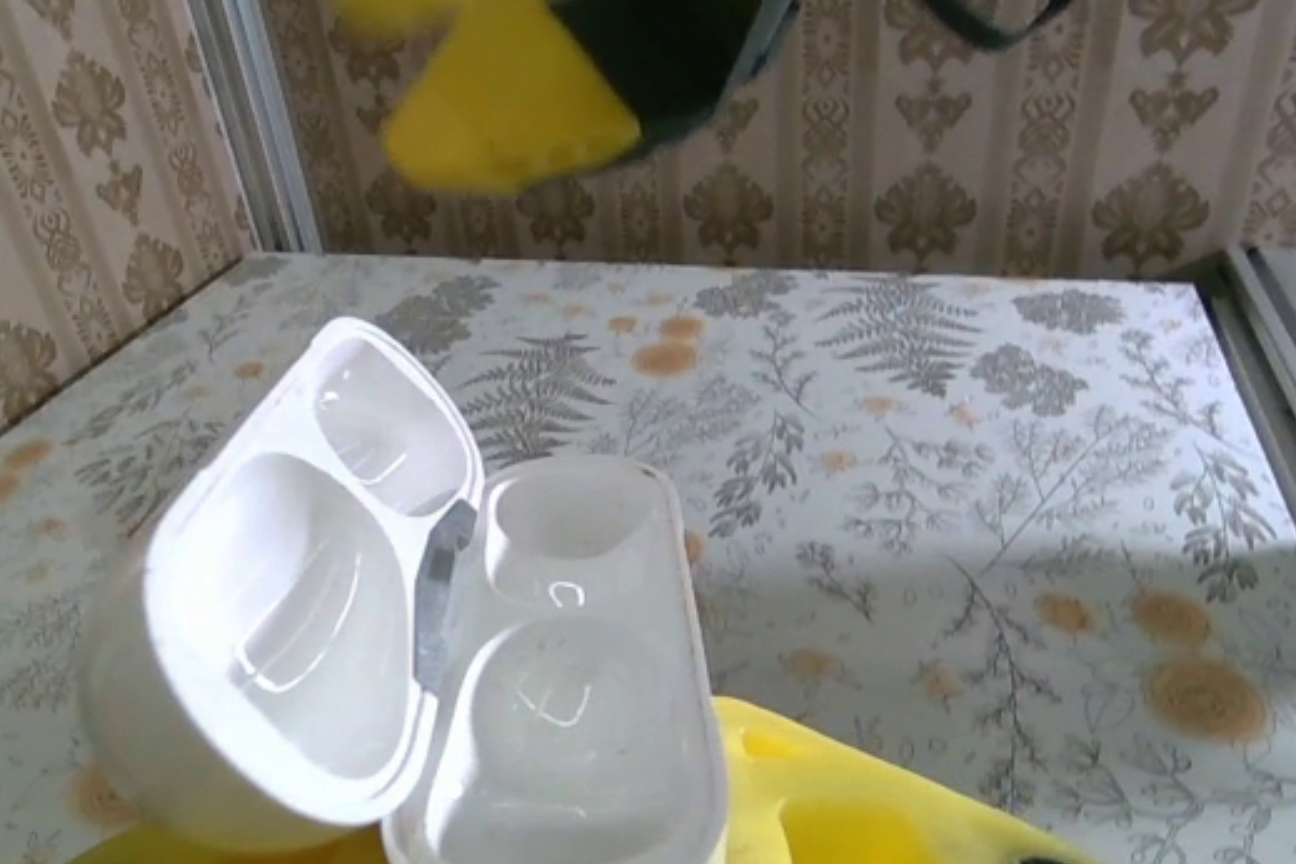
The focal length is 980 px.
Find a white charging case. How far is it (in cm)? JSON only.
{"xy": [355, 635], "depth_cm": 6.7}
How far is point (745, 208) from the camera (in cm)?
73.1
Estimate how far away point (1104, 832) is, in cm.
31.0
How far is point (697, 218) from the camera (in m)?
0.75
